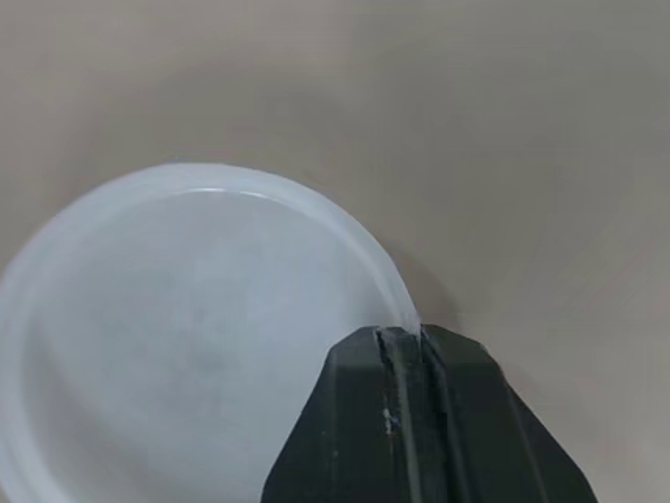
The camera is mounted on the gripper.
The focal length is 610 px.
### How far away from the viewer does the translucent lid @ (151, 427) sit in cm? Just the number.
10.1

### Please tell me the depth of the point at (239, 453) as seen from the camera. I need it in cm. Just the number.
10.1

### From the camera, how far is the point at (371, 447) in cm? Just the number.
6.2

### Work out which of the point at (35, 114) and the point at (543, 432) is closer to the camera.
point at (543, 432)

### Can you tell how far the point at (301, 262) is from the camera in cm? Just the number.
9.8

